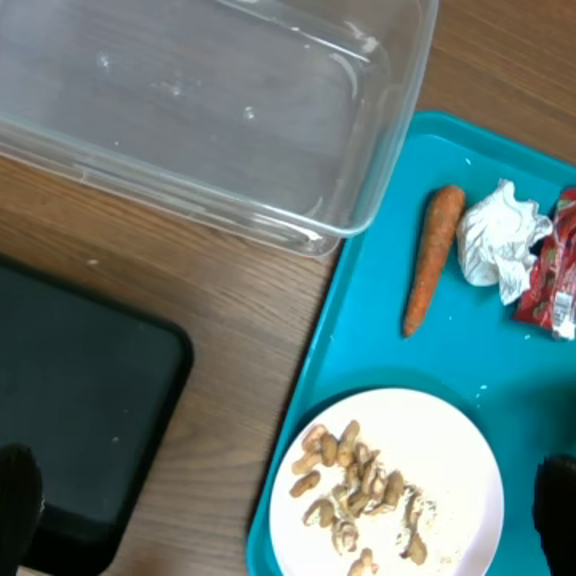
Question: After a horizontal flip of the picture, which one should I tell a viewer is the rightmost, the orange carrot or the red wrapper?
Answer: The orange carrot.

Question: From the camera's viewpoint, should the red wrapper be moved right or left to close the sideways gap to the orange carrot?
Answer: Left.

